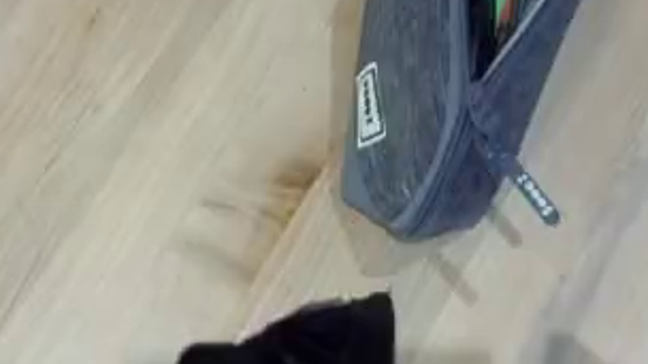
What depth would a depth sensor at the camera report for the bag seen at (446,58)? Reply in plain English.

The picture puts the bag seen at (446,58) at a depth of 13.1 in.

is the camera less than 6.7 in away from point (386,275)
Yes or no?

no

What's the camera depth reading for point (111,184)? Reply in plain English.

In this image, the depth of point (111,184) is roughly 16.2 in.

Does point (610,54) lie beyond 20 in of the camera? Yes or no?

no

How far is point (139,339) to the bag seen at (446,58)? Reply in plain English.

Point (139,339) and the bag seen at (446,58) are 8.0 in apart.

